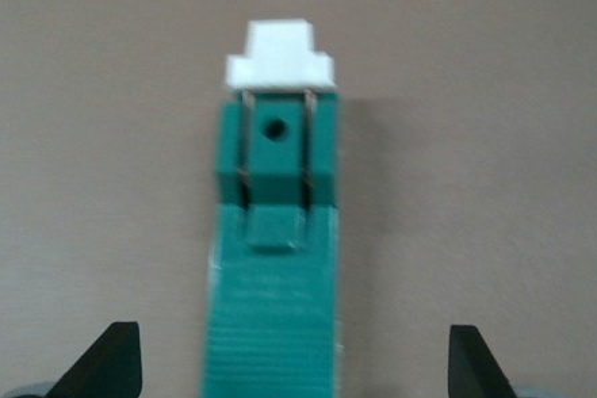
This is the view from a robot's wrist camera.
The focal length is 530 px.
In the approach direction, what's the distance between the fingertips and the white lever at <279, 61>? 1.4 in
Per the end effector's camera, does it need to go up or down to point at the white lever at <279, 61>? up
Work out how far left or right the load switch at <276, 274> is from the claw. 0.3 in to the left
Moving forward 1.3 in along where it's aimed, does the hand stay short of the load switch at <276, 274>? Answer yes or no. no
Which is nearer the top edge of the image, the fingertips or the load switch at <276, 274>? the load switch at <276, 274>
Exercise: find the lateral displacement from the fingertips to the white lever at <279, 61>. 0.3 in to the left
